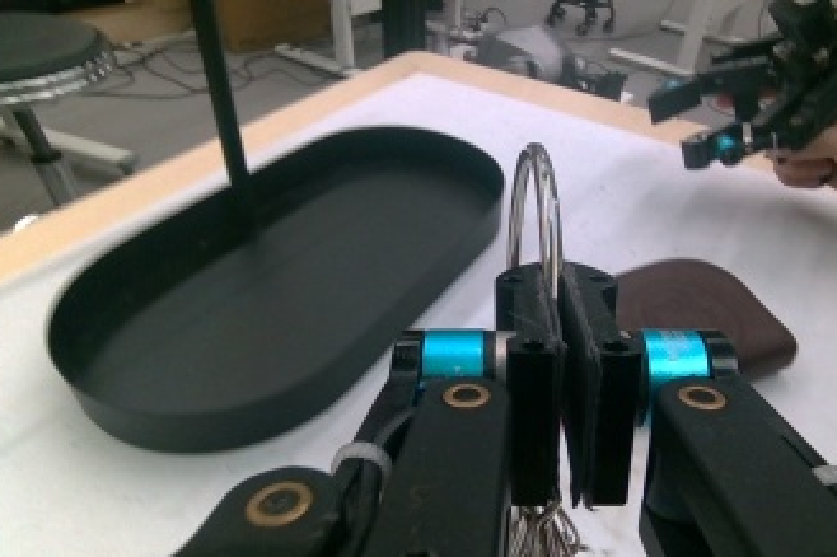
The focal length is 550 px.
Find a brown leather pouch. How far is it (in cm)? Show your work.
Pixel: (677, 293)
Edges: (620, 277), (794, 347)
Size in the image = √((794 - 620)² + (347 - 277)²) = 188 px
True size ≈ 10.0 cm
Depth = focal length · true size / size in the image = 550 · 10.0 / 188 = 29.3 cm
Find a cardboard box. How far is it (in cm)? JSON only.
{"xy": [263, 24], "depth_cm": 224.7}
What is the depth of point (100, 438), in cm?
24.4
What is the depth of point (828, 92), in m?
0.342
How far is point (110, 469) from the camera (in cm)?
23.3
